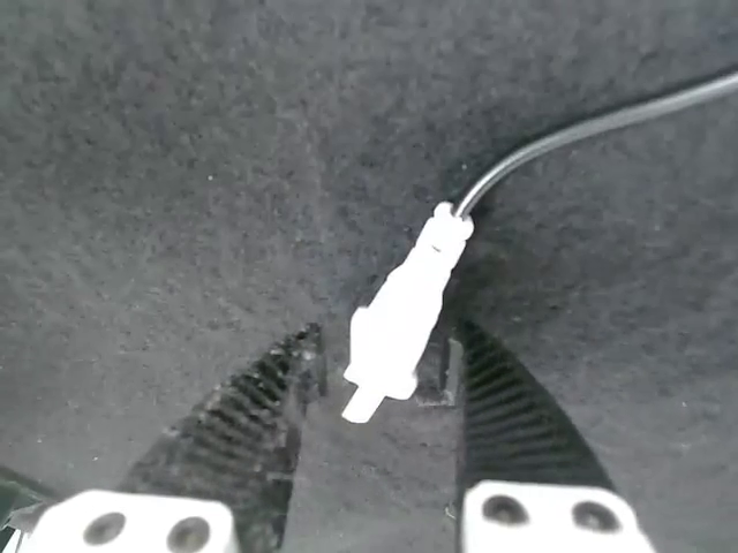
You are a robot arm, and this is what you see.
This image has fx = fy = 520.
Which is nearest the camera out of the spot at pixel (604, 427) and the spot at pixel (241, 115)?
It's the spot at pixel (241, 115).
Next, the distance between the spot at pixel (92, 395) and the spot at pixel (601, 266).
The distance is about 6.0 inches.
camera to the spot at pixel (731, 281) distance pls
Somewhere near 4.2 inches.
Is the distance from the camera to the spot at pixel (601, 266) smaller than the distance from the camera to the spot at pixel (235, 370)?
Yes.
What depth does the camera see the spot at pixel (92, 395) at?
I'd estimate 6.5 inches.
